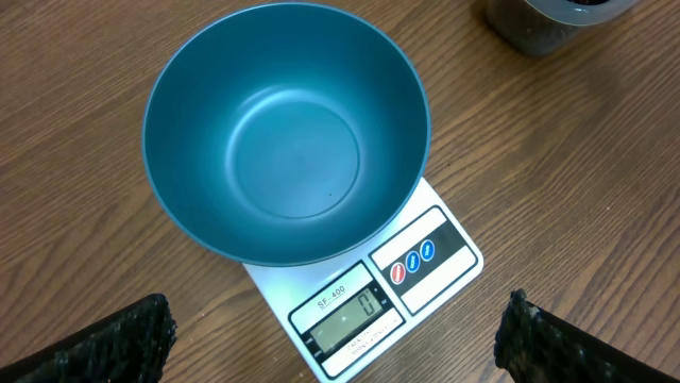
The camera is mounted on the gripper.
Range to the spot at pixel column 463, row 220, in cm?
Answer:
Approx. 28.9 centimetres.
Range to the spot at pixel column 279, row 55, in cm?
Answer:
Approx. 25.0 centimetres.
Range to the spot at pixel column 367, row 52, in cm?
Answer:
Approx. 23.1 centimetres.
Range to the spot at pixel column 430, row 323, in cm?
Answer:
Approx. 26.6 centimetres.
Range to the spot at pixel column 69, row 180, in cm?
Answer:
Approx. 29.7 centimetres.
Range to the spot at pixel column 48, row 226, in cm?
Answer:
Approx. 28.6 centimetres.
